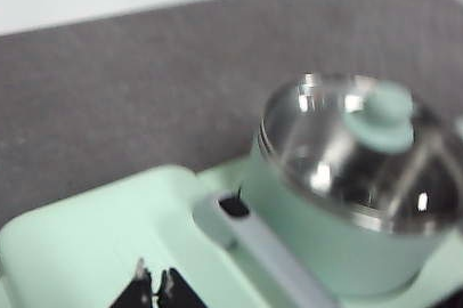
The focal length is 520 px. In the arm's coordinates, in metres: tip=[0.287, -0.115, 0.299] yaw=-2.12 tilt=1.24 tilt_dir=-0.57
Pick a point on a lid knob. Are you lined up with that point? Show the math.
Lid knob: at (381, 124)
Going straight down, the gripper lands: below the image
Offset right in the image ≈ 0.158 m
Offset up in the image ≈ 0.215 m
Image right, in the arm's axes = (cos(yaw), sin(yaw)) = (cos(-2.12), sin(-2.12)) = (-0.522, -0.853)
Image up, in the arm's axes = (-sin(yaw), cos(yaw)) = (0.853, -0.522)
Move = offset right · image right + offset up · image up = 0.158 · (-0.522, -0.853) + 0.215 · (0.853, -0.522) = (0.101, -0.247) m
New position = tip + move = (0.287, -0.115) + (0.101, -0.247) = (0.388, -0.362) m
Length of the move = √(0.101² + (-0.247)²) = 0.267 m
Lined up (within 0.02 m)? 0.267 ≥ 0.02, so no
